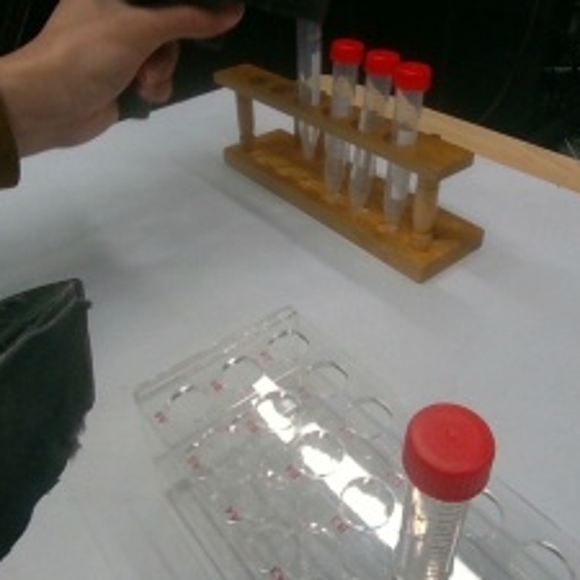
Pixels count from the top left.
The red cap @ (449, 454) stays put while the wooden rack @ (434, 238) is moved to it. Is that move closer to the camera or farther from the camera? Answer: closer
Suppose the fingers open to 4 cm. Is the red cap @ (449, 454) narrow enough to slip between them? Yes or no? Answer: yes
To reach the red cap @ (449, 454) in this image, which way should the wooden rack @ (434, 238) go vertically? Answer: down
Must the red cap @ (449, 454) go left or right to be in the horizontal centre of the picture? Answer: left
